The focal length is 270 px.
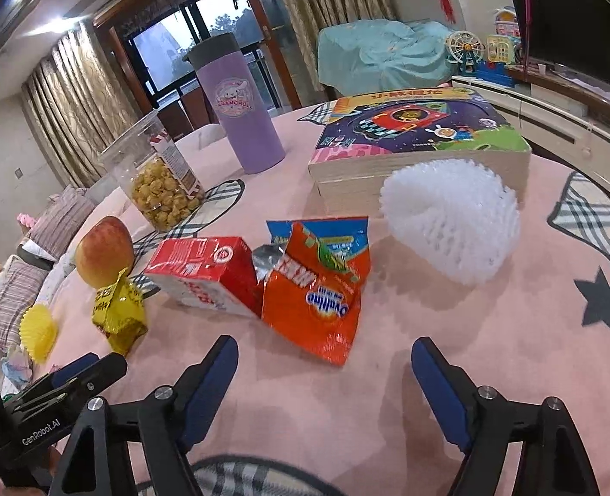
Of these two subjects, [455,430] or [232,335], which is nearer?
[455,430]

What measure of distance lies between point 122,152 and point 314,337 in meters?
0.322

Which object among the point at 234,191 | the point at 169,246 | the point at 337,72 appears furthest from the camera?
the point at 337,72

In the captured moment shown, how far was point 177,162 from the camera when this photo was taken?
0.303 m

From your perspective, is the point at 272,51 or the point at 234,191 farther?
the point at 272,51

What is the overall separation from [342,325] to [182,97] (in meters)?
3.894

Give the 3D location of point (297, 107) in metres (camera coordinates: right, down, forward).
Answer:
(-0.089, -1.388, 2.363)

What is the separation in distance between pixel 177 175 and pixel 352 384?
30.9cm

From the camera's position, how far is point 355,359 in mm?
122

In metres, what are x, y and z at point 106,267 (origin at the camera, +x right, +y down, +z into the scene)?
(-0.236, 0.017, 0.248)

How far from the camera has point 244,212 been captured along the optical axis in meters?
0.271

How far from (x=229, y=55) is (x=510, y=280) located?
34.5cm

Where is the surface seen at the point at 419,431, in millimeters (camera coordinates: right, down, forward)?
(48, 78, 86)

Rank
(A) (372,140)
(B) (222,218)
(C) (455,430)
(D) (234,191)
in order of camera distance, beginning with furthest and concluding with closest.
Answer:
(D) (234,191), (B) (222,218), (A) (372,140), (C) (455,430)

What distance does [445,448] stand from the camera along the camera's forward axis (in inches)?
2.96

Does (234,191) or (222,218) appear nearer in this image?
(222,218)

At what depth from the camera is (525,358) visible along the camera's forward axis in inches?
3.35

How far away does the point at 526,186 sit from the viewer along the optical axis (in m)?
0.158

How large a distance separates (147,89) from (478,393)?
13.408ft

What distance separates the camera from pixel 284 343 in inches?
5.63

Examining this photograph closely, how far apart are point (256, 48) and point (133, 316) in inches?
154.02

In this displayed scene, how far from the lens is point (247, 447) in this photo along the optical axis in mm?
102

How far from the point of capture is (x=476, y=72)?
1081mm
